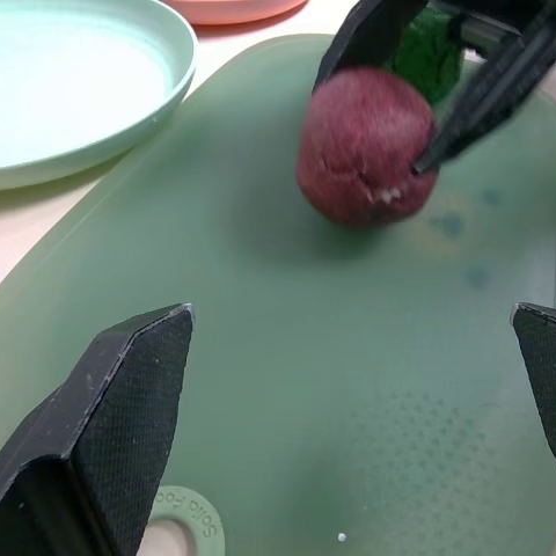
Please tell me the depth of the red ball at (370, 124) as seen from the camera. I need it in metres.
The depth is 0.163 m.
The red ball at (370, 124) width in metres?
0.047 m
